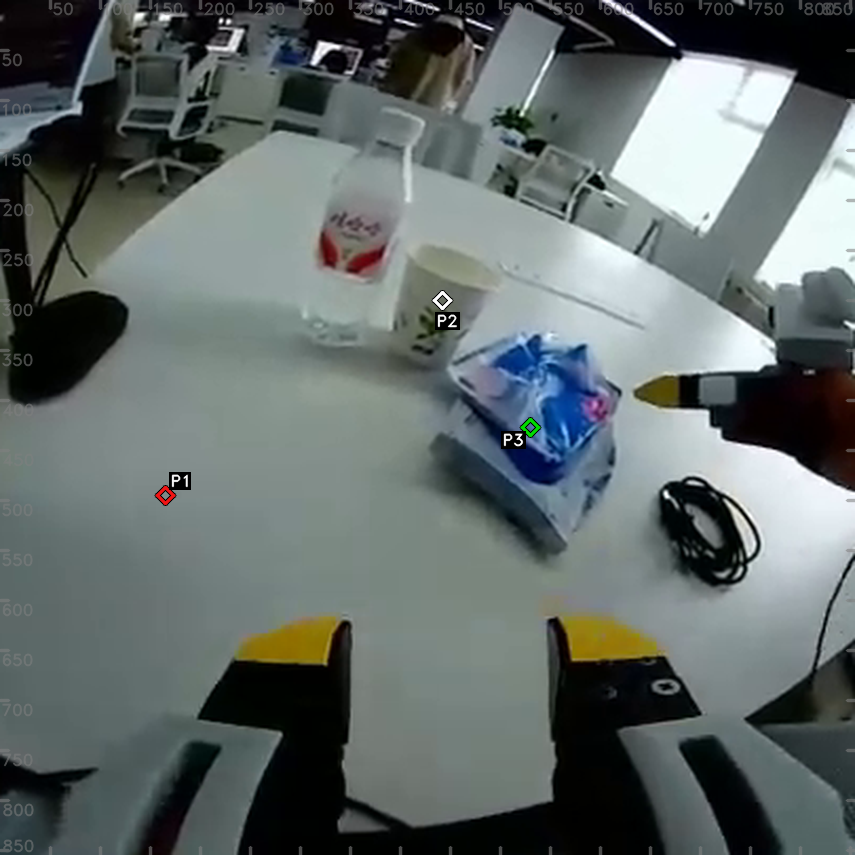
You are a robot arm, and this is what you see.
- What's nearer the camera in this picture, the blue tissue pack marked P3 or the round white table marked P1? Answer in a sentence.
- Between the round white table marked P1 and the blue tissue pack marked P3, the nearer to the camera turns out to be the round white table.
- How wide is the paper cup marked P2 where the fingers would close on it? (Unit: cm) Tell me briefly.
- For the paper cup marked P2, the width is 5.6cm.
